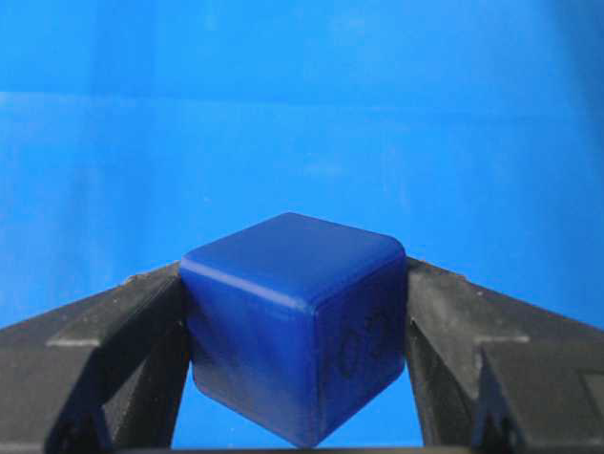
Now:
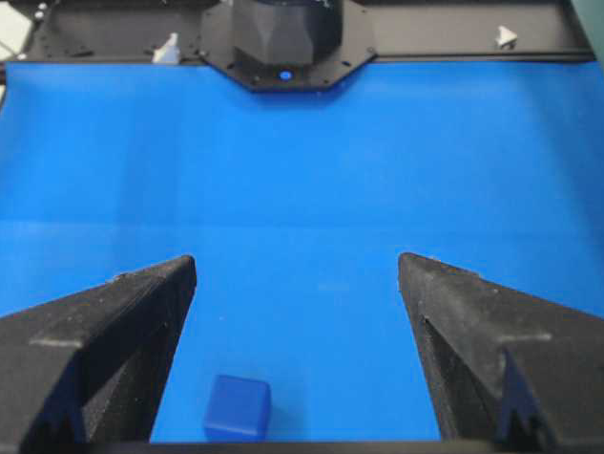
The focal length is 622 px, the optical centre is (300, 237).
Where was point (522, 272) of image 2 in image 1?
[512, 150]
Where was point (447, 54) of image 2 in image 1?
out of view
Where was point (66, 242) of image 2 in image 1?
[28, 107]
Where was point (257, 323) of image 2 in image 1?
[239, 199]
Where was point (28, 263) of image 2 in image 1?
out of view
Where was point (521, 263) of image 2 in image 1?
[512, 139]
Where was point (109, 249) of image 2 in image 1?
[76, 116]
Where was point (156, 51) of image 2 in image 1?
out of view
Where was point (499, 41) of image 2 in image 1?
out of view
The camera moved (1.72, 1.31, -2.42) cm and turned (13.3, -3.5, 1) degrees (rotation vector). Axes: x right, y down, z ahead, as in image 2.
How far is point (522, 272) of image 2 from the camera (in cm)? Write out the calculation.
Match in image 1: (512, 150)
Lens distortion: small
Without the rotation = (512, 150) rotated by (-13.3, 3.5, -1) degrees = (554, 291)
Disparity in x = 554 - 522 = 32 px
Pixels from centre = 554 - 300 = 254 px
Depth = (focal length * move right - pixels from centre * move ahead) / disparity = (622 * 1.72 - 254 * (-2.42)) / 32 = (1069.84 - (-614.68)) / 32 = 1684.52 / 32 = 52.6 cm
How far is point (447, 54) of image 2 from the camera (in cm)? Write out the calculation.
Match in image 1: out of view, so can't triangulate
Estimated depth ~ 69.8 cm
